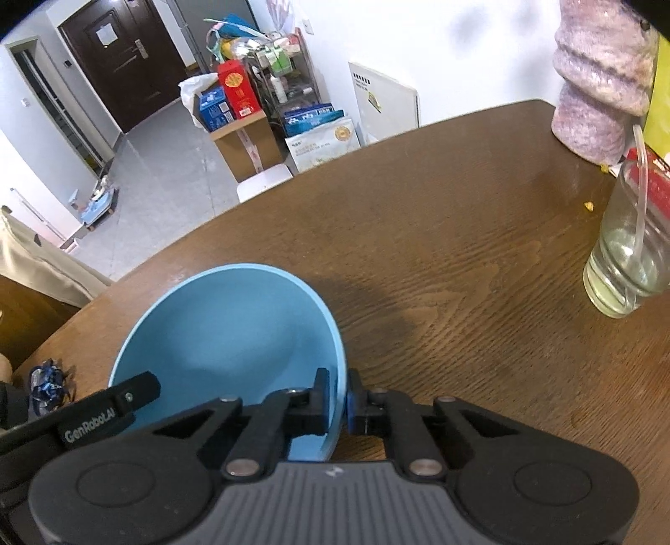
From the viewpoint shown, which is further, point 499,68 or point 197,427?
point 499,68

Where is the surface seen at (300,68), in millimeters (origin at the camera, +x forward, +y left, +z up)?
(1317, 196, 1253)

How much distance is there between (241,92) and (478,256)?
1.494 m

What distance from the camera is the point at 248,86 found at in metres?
1.194

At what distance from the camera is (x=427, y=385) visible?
202 mm

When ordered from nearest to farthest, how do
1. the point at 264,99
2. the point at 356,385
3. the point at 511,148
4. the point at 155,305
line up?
the point at 356,385 < the point at 155,305 < the point at 511,148 < the point at 264,99

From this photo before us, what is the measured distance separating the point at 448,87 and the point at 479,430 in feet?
2.581

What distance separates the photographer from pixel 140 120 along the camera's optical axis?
3.185 metres

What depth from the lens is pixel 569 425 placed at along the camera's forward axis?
6.33 inches

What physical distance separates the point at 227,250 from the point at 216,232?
3.7 cm

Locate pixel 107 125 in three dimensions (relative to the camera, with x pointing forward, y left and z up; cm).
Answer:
(279.7, 306.4, 235.4)

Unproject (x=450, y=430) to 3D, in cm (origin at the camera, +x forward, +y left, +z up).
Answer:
(7.5, -3.0, -3.4)

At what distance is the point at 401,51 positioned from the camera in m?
0.647

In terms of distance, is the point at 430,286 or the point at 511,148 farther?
the point at 511,148

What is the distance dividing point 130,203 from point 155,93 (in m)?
2.445

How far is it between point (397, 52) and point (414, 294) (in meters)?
0.833

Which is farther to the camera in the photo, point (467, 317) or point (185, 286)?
point (467, 317)

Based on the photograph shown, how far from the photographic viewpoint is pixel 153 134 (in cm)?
273.2

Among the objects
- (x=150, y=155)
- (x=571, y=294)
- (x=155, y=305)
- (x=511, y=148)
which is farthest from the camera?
(x=150, y=155)

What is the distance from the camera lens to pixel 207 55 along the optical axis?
1.712 meters

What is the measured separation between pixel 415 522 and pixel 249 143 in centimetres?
175.7

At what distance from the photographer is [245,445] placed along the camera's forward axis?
6.5 cm

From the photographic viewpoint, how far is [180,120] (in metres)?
2.669
